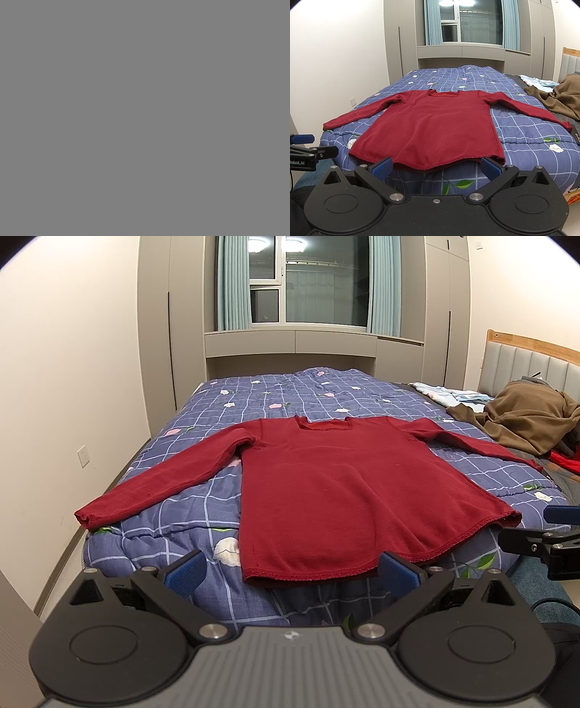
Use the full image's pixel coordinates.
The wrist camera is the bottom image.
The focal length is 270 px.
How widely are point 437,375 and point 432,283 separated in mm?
906

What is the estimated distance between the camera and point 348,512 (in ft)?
1.146

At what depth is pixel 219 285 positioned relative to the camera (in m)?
1.856

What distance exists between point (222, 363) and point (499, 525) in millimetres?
2184

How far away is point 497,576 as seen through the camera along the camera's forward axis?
76mm

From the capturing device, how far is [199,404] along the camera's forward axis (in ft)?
3.088

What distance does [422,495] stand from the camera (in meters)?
0.370

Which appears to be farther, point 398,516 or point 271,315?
point 271,315

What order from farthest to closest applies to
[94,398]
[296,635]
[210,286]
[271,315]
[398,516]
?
[271,315], [210,286], [94,398], [398,516], [296,635]

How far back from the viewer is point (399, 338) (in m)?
1.934

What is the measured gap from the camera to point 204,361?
72.56 inches

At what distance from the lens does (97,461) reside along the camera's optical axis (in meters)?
1.254

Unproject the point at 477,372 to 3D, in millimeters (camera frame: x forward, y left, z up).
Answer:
(1934, -1750, 1096)

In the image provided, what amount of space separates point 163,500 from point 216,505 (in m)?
0.092

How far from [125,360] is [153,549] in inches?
73.81

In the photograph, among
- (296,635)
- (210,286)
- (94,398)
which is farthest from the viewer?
(210,286)

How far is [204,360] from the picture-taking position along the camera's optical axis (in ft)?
6.034

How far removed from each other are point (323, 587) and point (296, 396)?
0.873 m

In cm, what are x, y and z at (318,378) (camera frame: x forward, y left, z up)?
(139.4, -14.5, 60.2)

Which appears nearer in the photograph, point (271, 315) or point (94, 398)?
point (94, 398)

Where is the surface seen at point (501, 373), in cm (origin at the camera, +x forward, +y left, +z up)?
(140.0, -153.4, 84.3)

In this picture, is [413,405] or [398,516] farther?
[413,405]

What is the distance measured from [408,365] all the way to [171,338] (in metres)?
1.985
